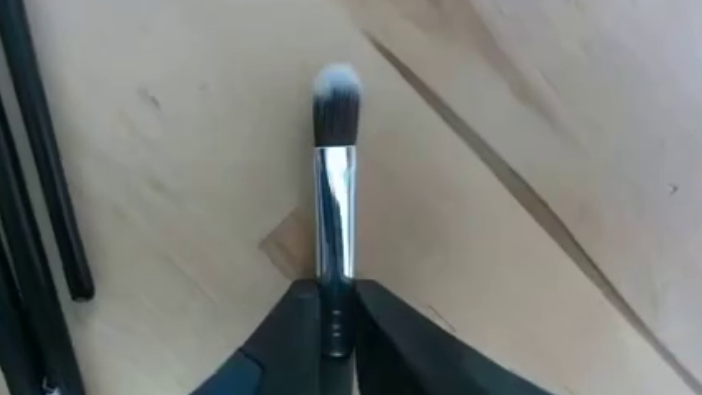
### From this vantage point, how far off is the point at column 179, row 57? A rough figure will do.
About 8 centimetres

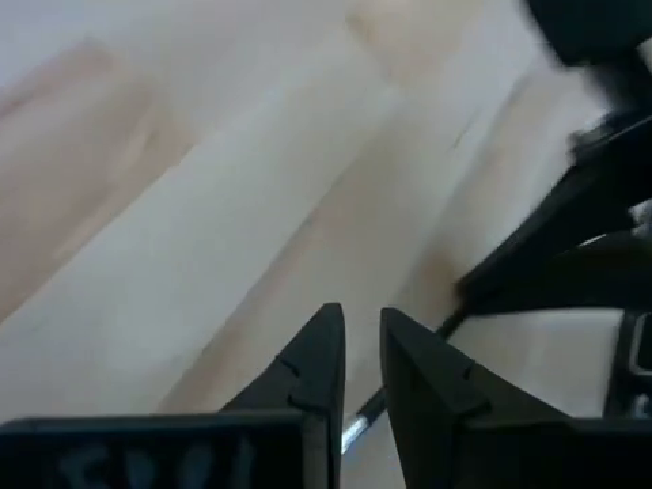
### From this vantage point, how far off is the point at column 500, row 224? A rough figure will do.
About 21 centimetres

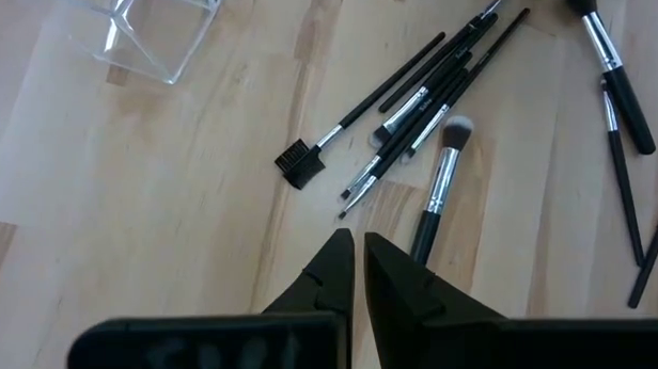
### From this vantage point, how far off is the point at column 129, row 71? A rough figure will do.
About 22 centimetres

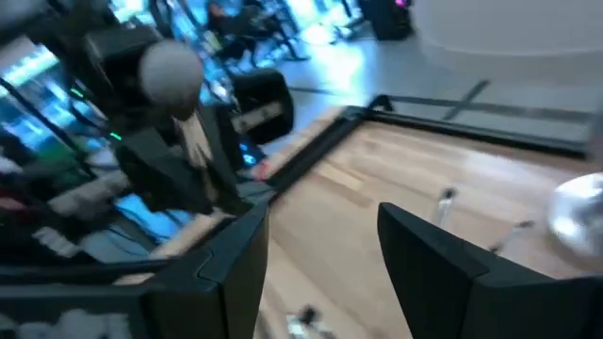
### From this vantage point, how far off is the point at column 381, row 38? A rough figure will do.
About 355 centimetres

